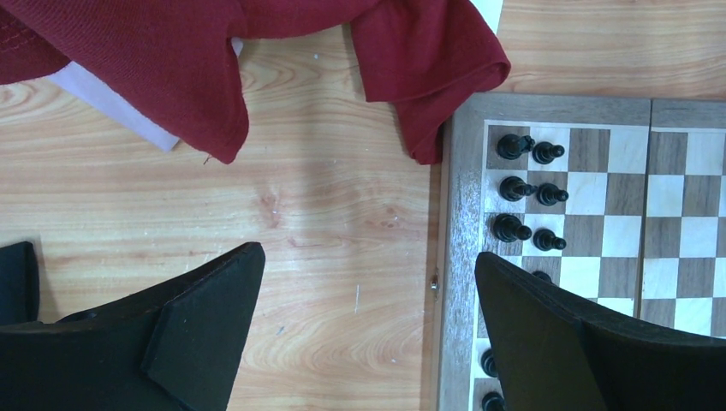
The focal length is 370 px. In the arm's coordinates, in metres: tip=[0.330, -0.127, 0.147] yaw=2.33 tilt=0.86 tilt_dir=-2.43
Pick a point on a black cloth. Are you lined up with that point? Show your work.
Black cloth: at (19, 263)
Where the gripper would land, going straight down: (359, 230)
Gap right in the picture ~ -0.243 m
Gap up in the picture ~ -0.028 m
Picture right, in the arm's axes = (cos(yaw), sin(yaw)) = (cos(2.33), sin(2.33)) = (-0.688, 0.725)
Picture up, in the arm's axes = (-sin(yaw), cos(yaw)) = (-0.725, -0.688)
Move = gap right * picture right + gap up * picture up = -0.243 * (-0.688, 0.725) + (-0.028) * (-0.725, -0.688) = (0.187, -0.157) m
Goal = tip + move = (0.330, -0.127) + (0.187, -0.157) = (0.517, -0.284) m
Distance to move = sqrt(0.187**2 + (-0.157)**2) = 0.244 m
Lined up (within 0.02 m)? 0.244 >= 0.02, so no
